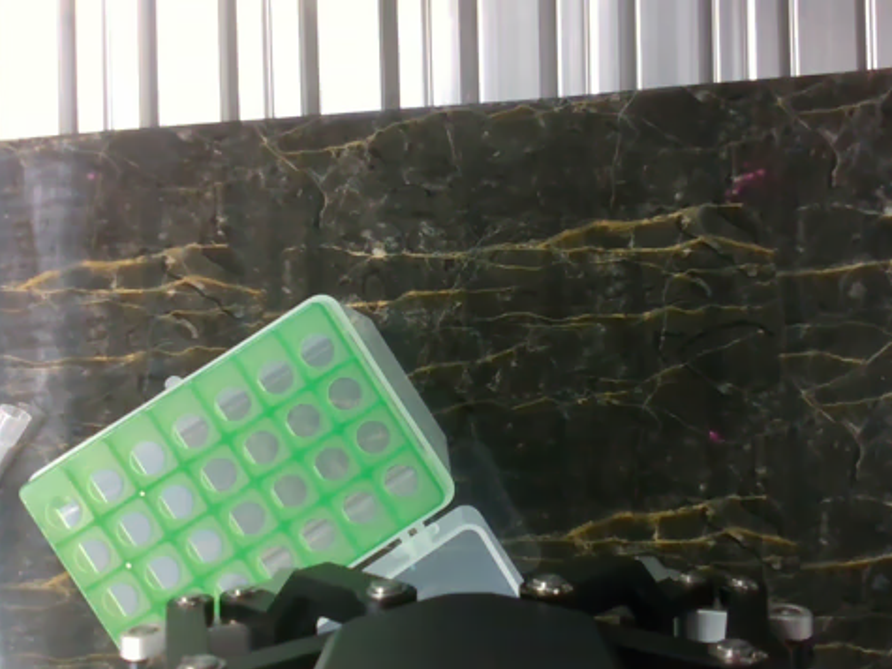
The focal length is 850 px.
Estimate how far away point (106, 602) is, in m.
0.287
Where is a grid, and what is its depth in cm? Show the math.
Pixel: (265, 472)
Edge pixels: (81, 590), (392, 393)
Apparent span = √((392 − 81)² + (590 − 393)²) = 368 px
Actual span ≈ 12.3 cm
Distance from the camera = focal length × actual span / apparent span = 850 × 12.3 / 368 = 28.4 cm
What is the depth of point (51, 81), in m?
0.418
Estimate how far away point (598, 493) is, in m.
0.421
